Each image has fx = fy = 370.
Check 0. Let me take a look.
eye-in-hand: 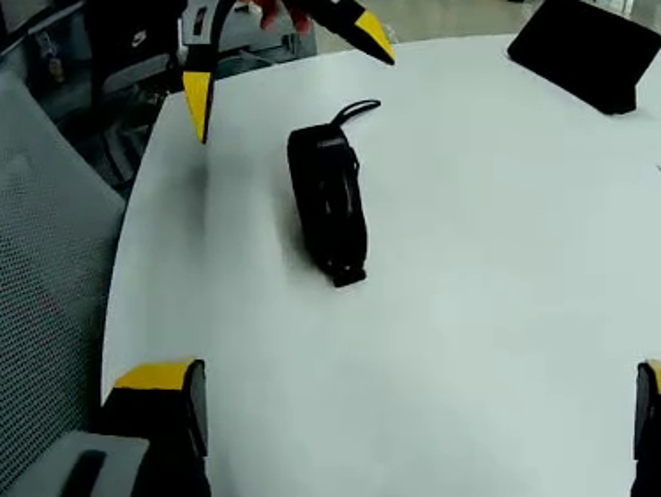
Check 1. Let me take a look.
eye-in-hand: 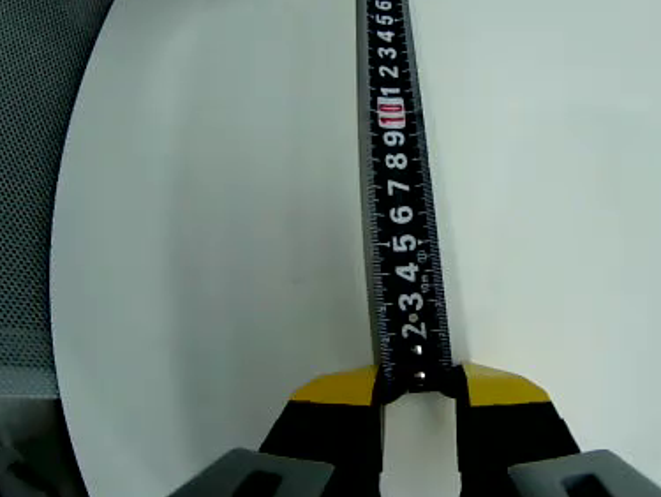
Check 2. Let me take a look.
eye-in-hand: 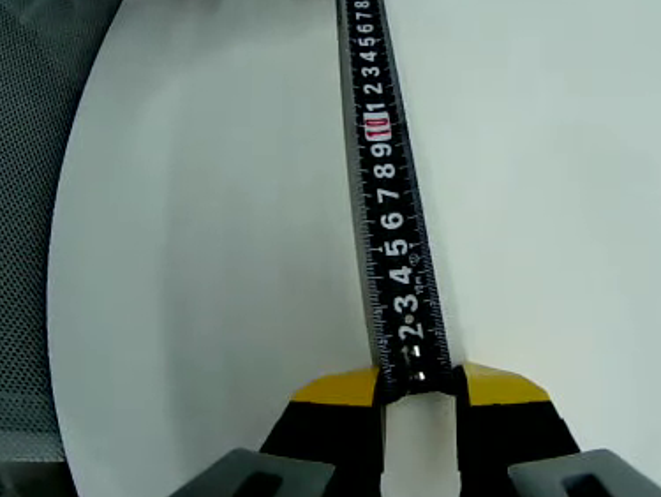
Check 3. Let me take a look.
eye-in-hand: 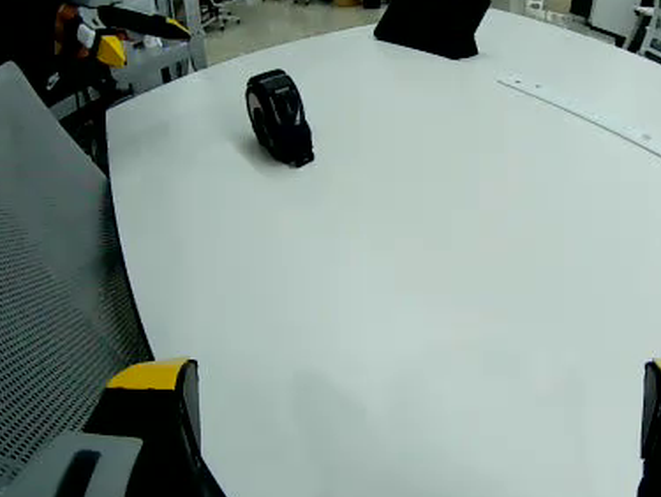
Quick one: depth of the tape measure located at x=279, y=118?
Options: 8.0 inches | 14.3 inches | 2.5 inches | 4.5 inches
14.3 inches
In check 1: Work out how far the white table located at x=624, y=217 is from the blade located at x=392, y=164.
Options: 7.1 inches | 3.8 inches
3.8 inches
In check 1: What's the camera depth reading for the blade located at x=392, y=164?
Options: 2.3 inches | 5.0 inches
5.0 inches
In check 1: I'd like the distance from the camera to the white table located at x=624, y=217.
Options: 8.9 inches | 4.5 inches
4.5 inches
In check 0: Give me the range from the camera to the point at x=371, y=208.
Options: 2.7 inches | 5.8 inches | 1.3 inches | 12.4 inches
12.4 inches
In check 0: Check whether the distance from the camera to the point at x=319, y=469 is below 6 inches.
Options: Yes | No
No
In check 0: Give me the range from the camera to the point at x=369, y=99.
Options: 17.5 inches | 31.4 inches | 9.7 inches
17.5 inches
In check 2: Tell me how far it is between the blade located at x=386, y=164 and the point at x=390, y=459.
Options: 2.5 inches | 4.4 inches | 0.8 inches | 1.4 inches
4.4 inches
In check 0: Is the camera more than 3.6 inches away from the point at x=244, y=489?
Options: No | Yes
Yes
